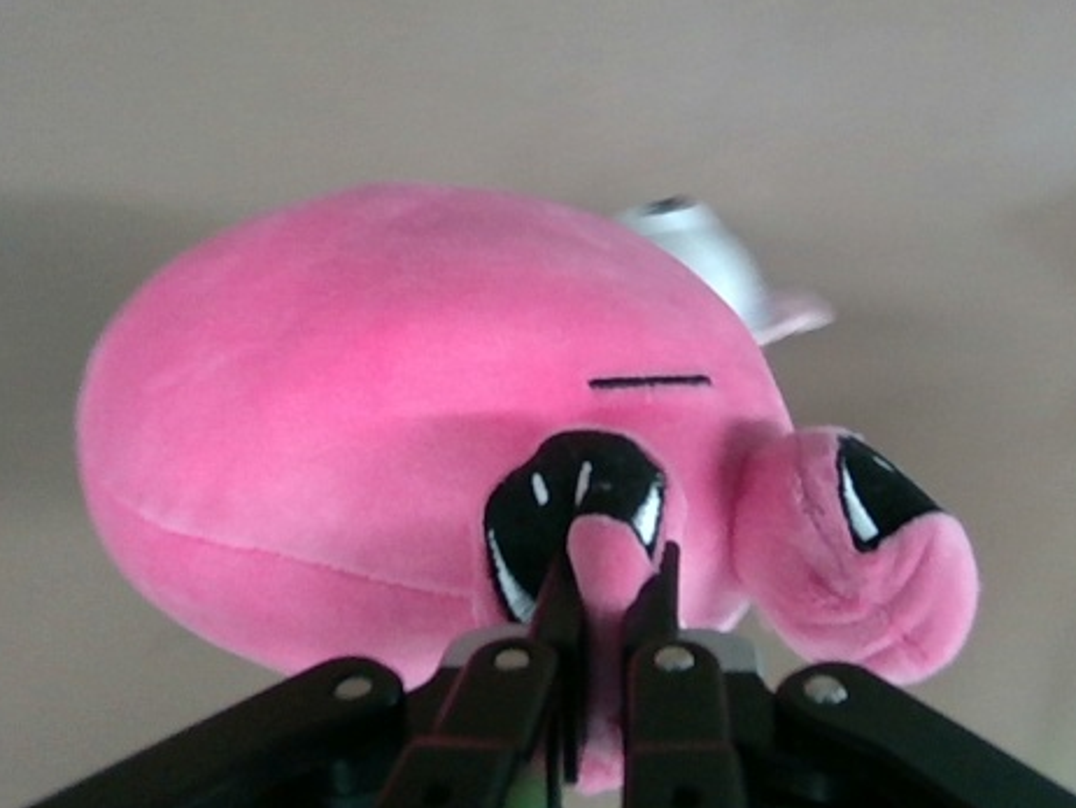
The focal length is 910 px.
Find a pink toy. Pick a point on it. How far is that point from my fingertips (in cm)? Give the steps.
Where the fingertips would meet: pixel (614, 626), depth ≈ 16.4 cm
Pink toy: pixel (387, 397), depth ≈ 18.0 cm
Forward = object depth − fingertip depth = 18.0 − 16.4 = 1.6 cm
Right of the fingertips ≈ -4.6 cm
Down from the fingertips ≈ -4.0 cm
Straight-line distance = √(forward² + right² + down²) = √(1.6² + (-4.6)² + (-4.0)²) = 6.3 cm
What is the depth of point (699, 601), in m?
0.181
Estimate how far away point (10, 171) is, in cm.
43.8
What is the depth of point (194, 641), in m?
0.518
